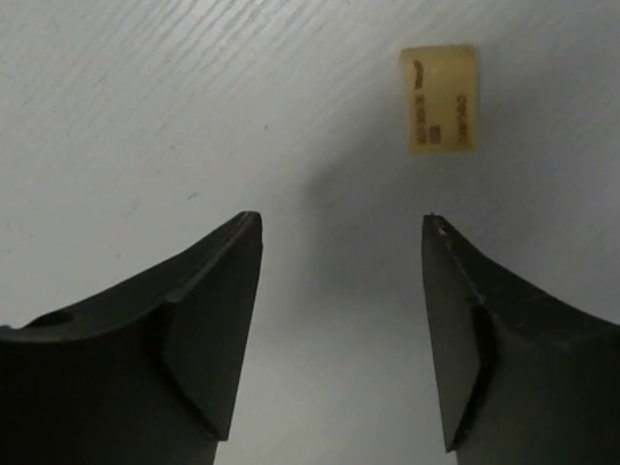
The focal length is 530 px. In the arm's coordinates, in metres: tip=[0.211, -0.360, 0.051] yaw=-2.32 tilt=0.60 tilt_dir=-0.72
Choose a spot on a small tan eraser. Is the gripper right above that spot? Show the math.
Small tan eraser: pixel (438, 99)
Going straight down, the gripper lands at: (347, 183)
Gap right in the image ≈ 0.030 m
Gap up in the image ≈ 0.032 m
Image right, in the arm's axes = (cos(yaw), sin(yaw)) = (cos(-2.32), sin(-2.32)) = (-0.681, -0.732)
Image up, in the arm's axes = (-sin(yaw), cos(yaw)) = (0.732, -0.681)
Move = gap right * image right + gap up * image up = 0.030 * (-0.681, -0.732) + 0.032 * (0.732, -0.681) = (0.003, -0.044) m
Target = tip + move = (0.211, -0.360) + (0.003, -0.044) = (0.214, -0.404) m
Distance to move = sqrt(0.003^2 + (-0.044)^2) = 0.044 m
Lined up (within 0.02 m)? 0.044 >= 0.02, so no
